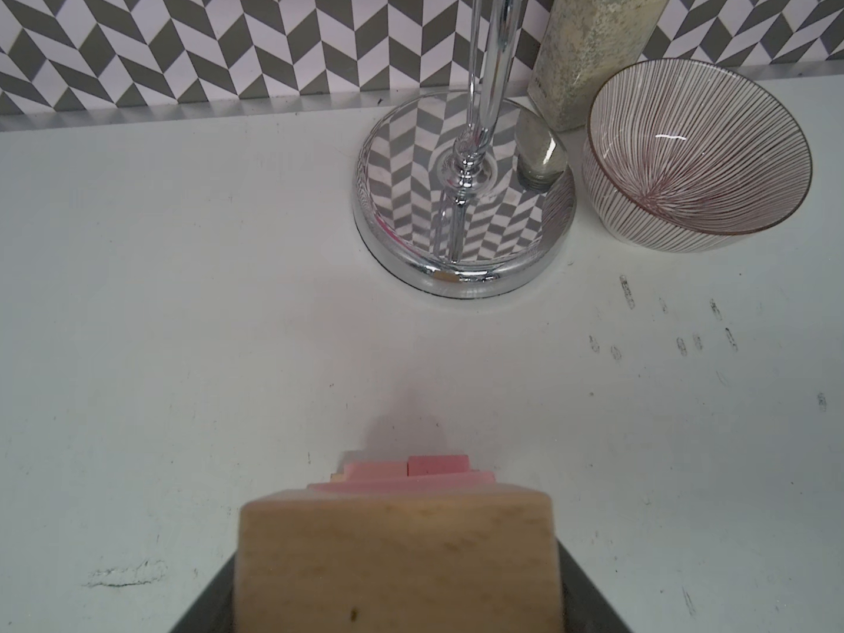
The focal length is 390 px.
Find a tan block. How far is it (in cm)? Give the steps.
Position in the image: (398, 550)
Edge pixels: (235, 577), (558, 577)
Apparent size = 558 - 235 = 323 px
Real size ≈ 5.7 cm
Depth = focal length × real size / apparent size = 390 × 5.7 / 323 = 6.9 cm
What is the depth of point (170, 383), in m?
0.230
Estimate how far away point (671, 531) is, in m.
0.198
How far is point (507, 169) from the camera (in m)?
0.252
